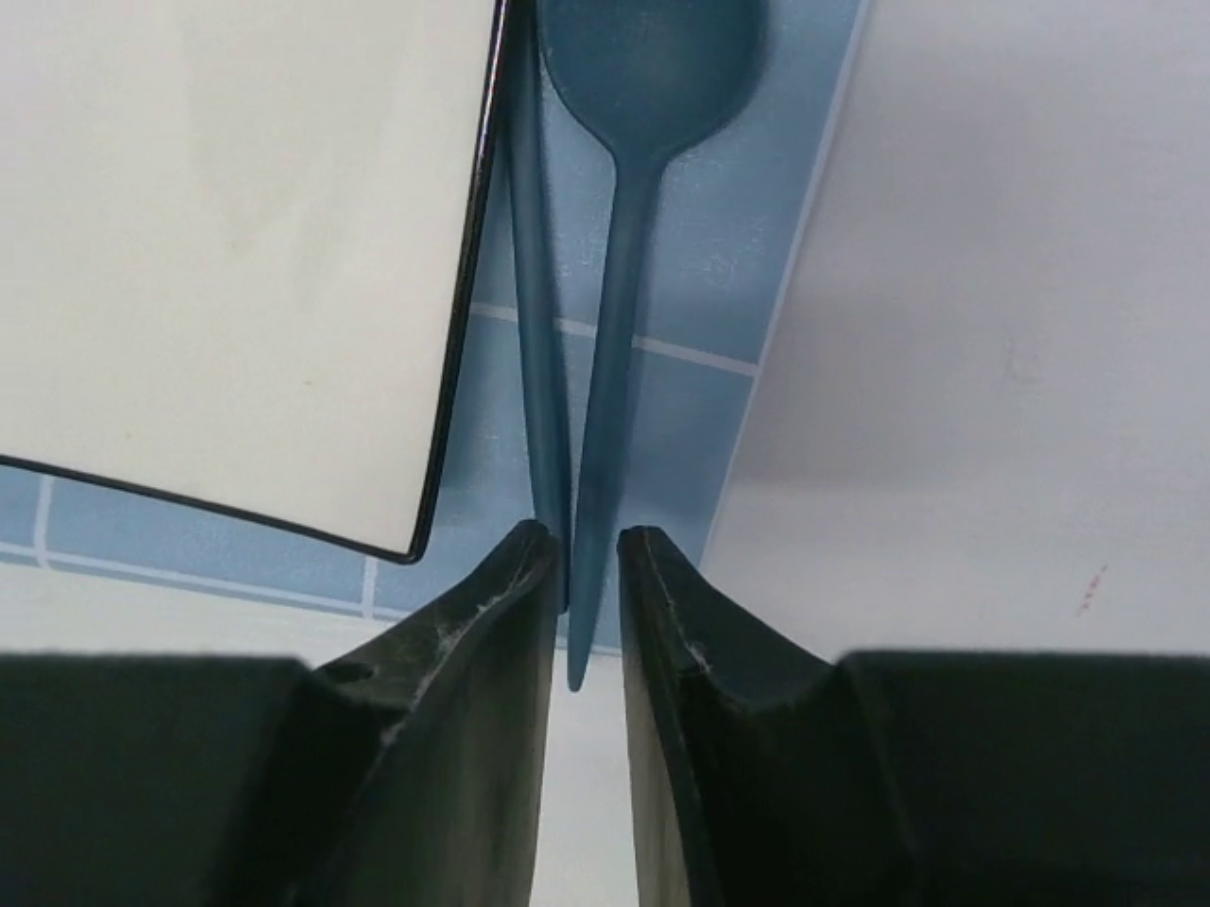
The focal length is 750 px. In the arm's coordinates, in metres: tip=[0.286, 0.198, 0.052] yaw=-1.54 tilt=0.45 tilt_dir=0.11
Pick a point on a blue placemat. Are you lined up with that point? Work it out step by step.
Blue placemat: at (738, 197)
Where the gripper would land: (594, 475)
Offset right in the image ≈ 0.030 m
Offset up in the image ≈ 0.062 m
Image right, in the arm's axes = (cos(yaw), sin(yaw)) = (cos(-1.54), sin(-1.54)) = (0.031, -1.000)
Image up, in the arm's axes = (-sin(yaw), cos(yaw)) = (1.000, 0.031)
Move = offset right · image right + offset up · image up = 0.030 · (0.031, -1.000) + 0.062 · (1.000, 0.031) = (0.063, -0.028) m
New position = tip + move = (0.286, 0.198) + (0.063, -0.028) = (0.349, 0.170) m
Length of the move = √(0.063² + (-0.028)²) = 0.069 m
Lined up (within 0.02 m)? 0.069 ≥ 0.02, so no
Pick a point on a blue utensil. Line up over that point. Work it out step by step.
Blue utensil: at (543, 392)
Where the gripper would land: (594, 475)
Offset right in the image ≈ -0.011 m
Offset up in the image ≈ 0.021 m
Image right, in the arm's axes = (cos(yaw), sin(yaw)) = (cos(-1.54), sin(-1.54)) = (0.031, -1.000)
Image up, in the arm's axes = (-sin(yaw), cos(yaw)) = (1.000, 0.031)
Move = offset right · image right + offset up · image up = -0.011 · (0.031, -1.000) + 0.021 · (1.000, 0.031) = (0.021, 0.012) m
New position = tip + move = (0.286, 0.198) + (0.021, 0.012) = (0.307, 0.210) m
Length of the move = √(0.021² + 0.012²) = 0.024 m
Lined up before moving (within 0.02 m)? 0.024 ≥ 0.02, so no
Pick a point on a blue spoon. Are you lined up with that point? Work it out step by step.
Blue spoon: at (653, 74)
Where the gripper would land: (594, 475)
Offset right in the image ≈ 0.012 m
Offset up in the image ≈ 0.086 m
Image right, in the arm's axes = (cos(yaw), sin(yaw)) = (cos(-1.54), sin(-1.54)) = (0.031, -1.000)
Image up, in the arm's axes = (-sin(yaw), cos(yaw)) = (1.000, 0.031)
Move = offset right · image right + offset up · image up = 0.012 · (0.031, -1.000) + 0.086 · (1.000, 0.031) = (0.086, -0.009) m
New position = tip + move = (0.286, 0.198) + (0.086, -0.009) = (0.372, 0.189) m
Length of the move = √(0.086² + (-0.009)²) = 0.086 m
Lined up (within 0.02 m)? 0.086 ≥ 0.02, so no
